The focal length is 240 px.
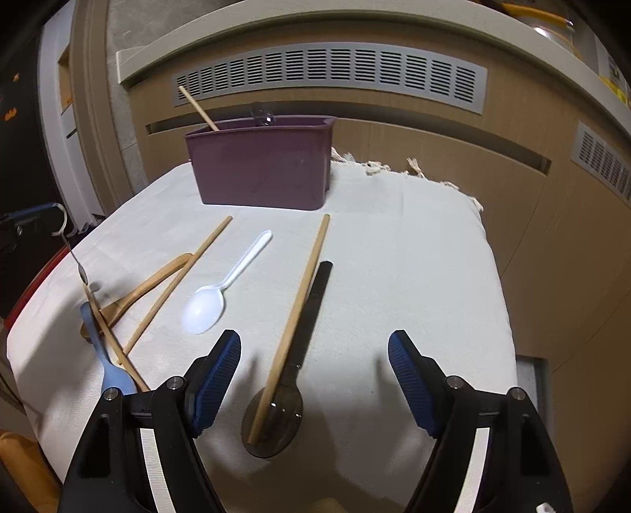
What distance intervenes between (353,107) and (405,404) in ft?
1.27

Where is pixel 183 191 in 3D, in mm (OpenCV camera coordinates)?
(-220, -126, 349)

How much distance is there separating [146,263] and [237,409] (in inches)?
7.60

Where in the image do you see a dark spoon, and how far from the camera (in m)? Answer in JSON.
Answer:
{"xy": [305, 335], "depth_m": 0.167}

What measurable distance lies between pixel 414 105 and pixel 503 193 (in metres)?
0.21

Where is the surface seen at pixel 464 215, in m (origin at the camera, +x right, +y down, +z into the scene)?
(0.208, -0.072, 0.286)

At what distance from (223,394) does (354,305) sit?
12.6 centimetres

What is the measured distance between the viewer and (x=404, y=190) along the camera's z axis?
12.81 inches

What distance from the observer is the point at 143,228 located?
0.28 meters

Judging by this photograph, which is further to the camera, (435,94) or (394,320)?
(435,94)

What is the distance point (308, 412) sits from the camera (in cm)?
12.7

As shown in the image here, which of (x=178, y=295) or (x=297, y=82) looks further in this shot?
(x=297, y=82)

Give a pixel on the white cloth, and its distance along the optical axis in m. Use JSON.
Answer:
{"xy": [414, 257], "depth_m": 0.228}

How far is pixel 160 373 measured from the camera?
137 mm

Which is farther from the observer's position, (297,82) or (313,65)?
(297,82)

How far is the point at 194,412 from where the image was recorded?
6.0 cm

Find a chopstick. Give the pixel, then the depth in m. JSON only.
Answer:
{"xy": [297, 304], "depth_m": 0.181}

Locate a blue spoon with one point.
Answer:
[105,355]

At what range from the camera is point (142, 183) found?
54.9 cm

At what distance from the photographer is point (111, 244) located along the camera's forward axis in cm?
25.3

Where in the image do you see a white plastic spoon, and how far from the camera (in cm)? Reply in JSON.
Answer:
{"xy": [224, 284], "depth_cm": 19.9}

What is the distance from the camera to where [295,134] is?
22.7 centimetres
